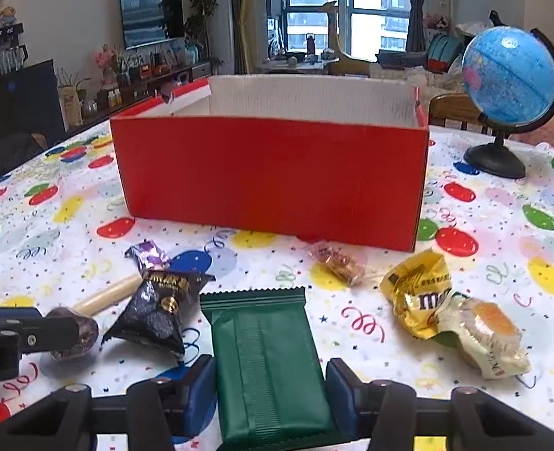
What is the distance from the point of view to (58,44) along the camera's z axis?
2.462 metres

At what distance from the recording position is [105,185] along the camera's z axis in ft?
1.484

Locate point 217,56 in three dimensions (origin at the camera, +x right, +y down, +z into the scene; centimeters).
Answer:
(-72.3, -211.4, 446.6)

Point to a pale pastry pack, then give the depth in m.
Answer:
(486, 334), 0.188 m

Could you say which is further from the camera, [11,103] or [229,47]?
[229,47]

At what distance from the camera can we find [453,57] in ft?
8.601

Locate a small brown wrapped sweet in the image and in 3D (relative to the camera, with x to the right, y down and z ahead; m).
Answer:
[341, 264], at (0.047, 0.028, 0.279)

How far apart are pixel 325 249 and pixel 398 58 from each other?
2958mm

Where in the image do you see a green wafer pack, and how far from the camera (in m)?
(265, 362), 0.137 m

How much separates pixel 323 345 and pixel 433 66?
2943mm

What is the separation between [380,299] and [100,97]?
3286 millimetres

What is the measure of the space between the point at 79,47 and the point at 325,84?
10.151 feet

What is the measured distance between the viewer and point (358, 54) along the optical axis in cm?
454.3

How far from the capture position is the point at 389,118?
1.475ft

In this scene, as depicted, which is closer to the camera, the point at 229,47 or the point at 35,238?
the point at 35,238

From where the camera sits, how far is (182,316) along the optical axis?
0.243 metres

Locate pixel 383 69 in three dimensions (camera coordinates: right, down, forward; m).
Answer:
(0.753, -1.128, 2.544)

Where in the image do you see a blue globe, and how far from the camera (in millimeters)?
(509, 77), 383 millimeters

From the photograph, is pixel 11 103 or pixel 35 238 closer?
pixel 35 238

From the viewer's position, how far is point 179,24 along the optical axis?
12.927ft

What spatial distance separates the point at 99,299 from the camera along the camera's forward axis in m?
0.256
